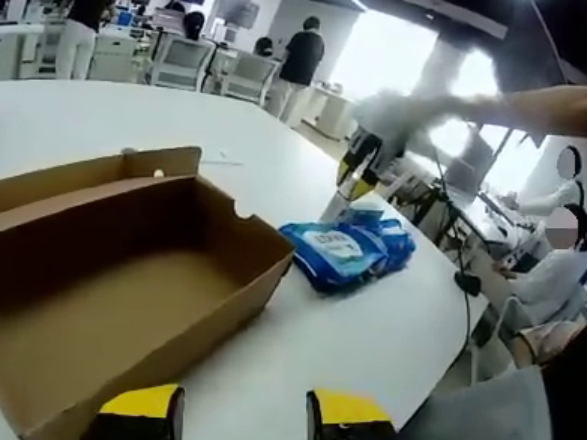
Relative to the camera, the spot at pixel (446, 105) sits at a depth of 16.8 inches.
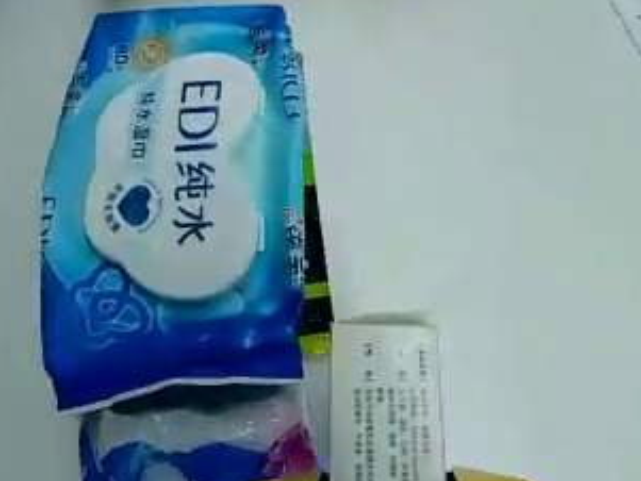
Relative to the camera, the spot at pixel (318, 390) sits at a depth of 7.3 inches.
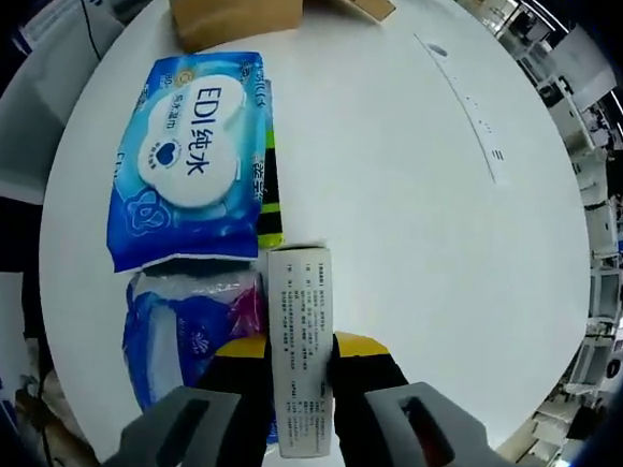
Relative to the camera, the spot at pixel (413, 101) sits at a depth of 8.0 inches.
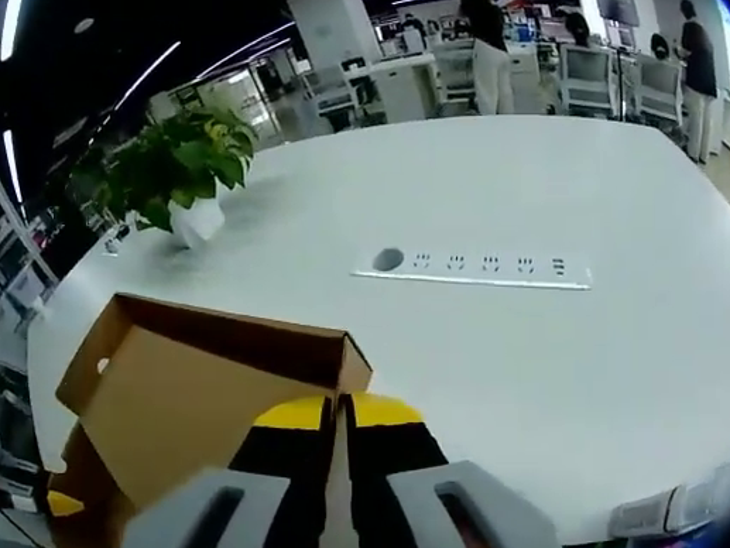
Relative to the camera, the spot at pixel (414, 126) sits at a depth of 30.0 inches.
